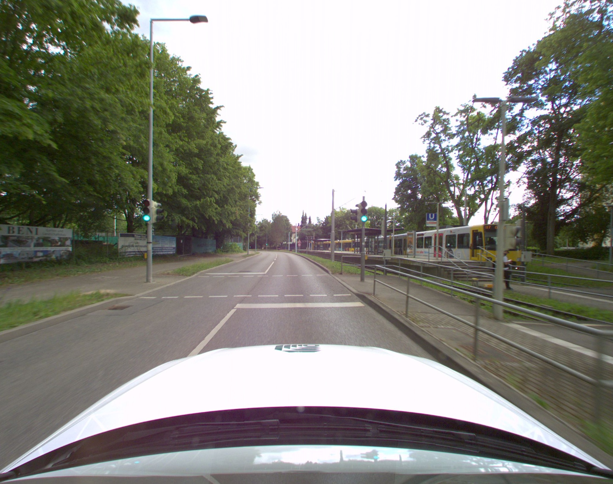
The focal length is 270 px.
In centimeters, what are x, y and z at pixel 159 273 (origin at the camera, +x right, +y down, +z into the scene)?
(-758, 158, 1357)

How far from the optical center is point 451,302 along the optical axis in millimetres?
8029

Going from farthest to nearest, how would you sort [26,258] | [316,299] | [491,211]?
[491,211], [26,258], [316,299]

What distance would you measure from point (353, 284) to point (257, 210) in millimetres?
36131

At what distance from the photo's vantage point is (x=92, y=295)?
7.21 metres

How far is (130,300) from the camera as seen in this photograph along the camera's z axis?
7504mm

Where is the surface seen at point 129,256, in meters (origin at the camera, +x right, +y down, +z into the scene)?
(-12.26, 0.95, 18.17)

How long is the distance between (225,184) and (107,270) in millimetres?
12339

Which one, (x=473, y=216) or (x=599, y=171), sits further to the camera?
(x=473, y=216)

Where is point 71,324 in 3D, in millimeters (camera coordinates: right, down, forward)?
(-4733, 1634, 5228)

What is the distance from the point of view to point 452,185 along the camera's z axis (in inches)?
1353

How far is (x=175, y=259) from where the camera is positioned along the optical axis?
22.6 metres

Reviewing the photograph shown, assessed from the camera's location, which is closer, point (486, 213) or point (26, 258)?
point (26, 258)

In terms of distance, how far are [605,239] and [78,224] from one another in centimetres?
11566

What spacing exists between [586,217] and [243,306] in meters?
38.4

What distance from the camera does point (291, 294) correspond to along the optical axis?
27.7 ft

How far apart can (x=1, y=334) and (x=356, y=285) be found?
891 centimetres

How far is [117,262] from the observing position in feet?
54.1

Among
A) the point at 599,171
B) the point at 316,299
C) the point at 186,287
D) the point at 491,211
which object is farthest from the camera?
the point at 491,211

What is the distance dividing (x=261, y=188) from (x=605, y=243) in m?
96.1

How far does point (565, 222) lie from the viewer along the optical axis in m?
30.6

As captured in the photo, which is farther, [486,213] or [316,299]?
[486,213]

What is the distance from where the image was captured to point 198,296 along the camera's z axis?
8073 millimetres
